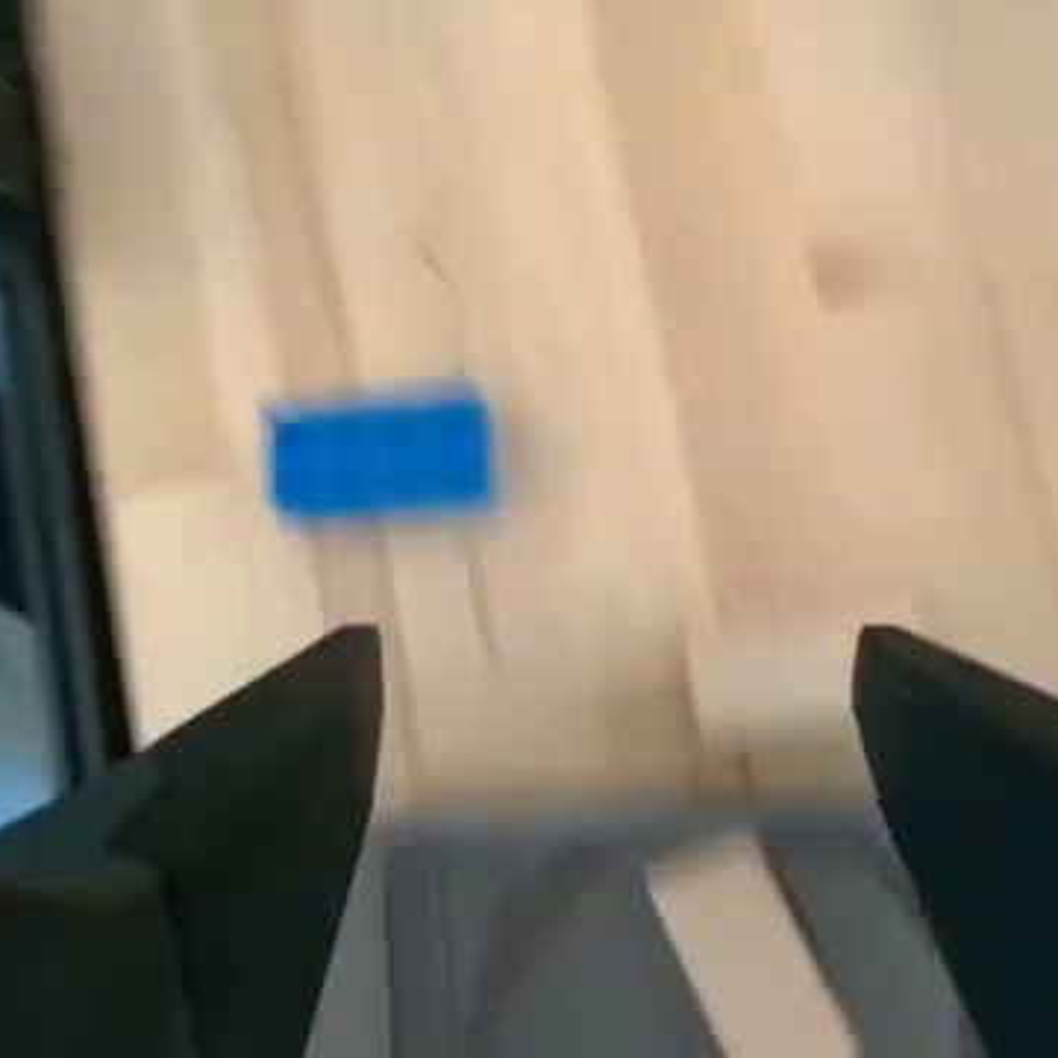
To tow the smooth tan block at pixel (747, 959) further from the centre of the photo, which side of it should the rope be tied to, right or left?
right

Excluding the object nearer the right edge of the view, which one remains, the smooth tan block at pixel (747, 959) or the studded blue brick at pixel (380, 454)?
the studded blue brick

